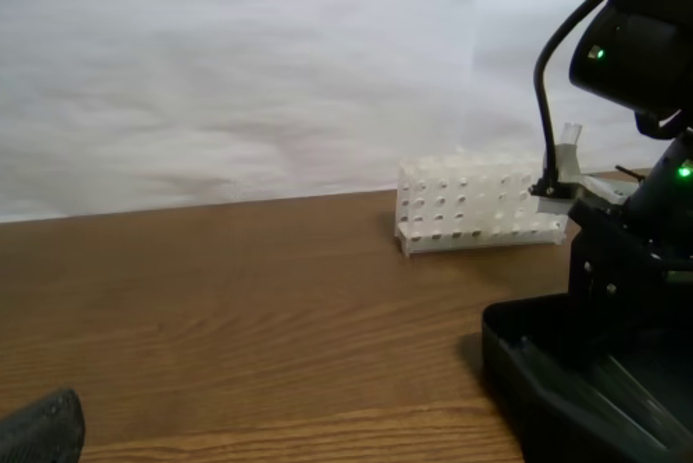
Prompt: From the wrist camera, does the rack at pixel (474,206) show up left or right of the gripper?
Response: right

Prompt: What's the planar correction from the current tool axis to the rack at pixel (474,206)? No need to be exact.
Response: right by 16 centimetres / down by 9 centimetres

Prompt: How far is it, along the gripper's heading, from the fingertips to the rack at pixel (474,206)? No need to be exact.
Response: about 38 centimetres

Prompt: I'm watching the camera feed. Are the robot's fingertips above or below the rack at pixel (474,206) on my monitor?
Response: below

